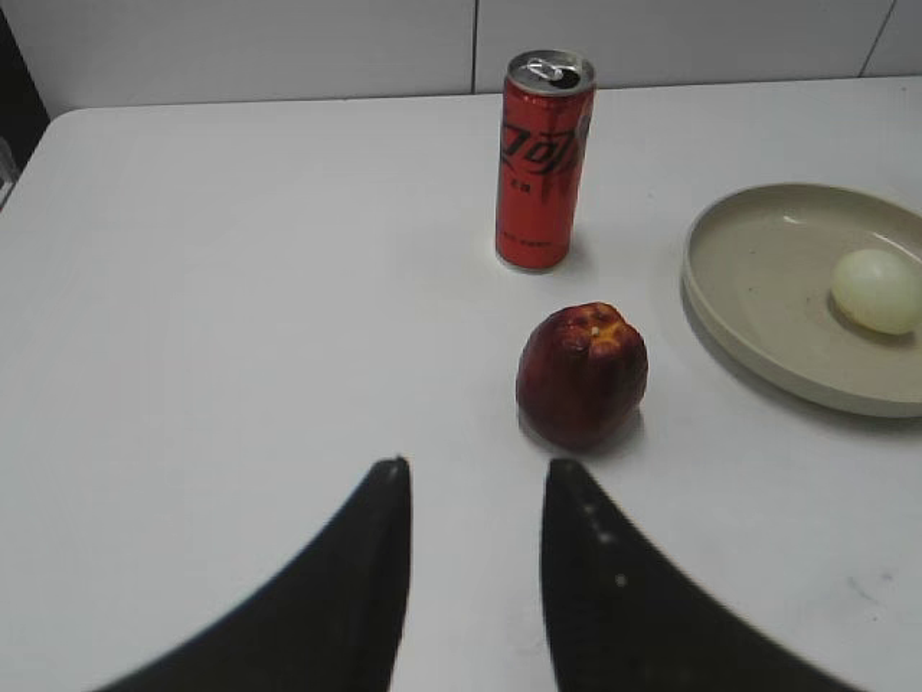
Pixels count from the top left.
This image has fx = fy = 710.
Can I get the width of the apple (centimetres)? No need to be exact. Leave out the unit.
7
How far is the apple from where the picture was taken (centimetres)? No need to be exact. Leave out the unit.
33
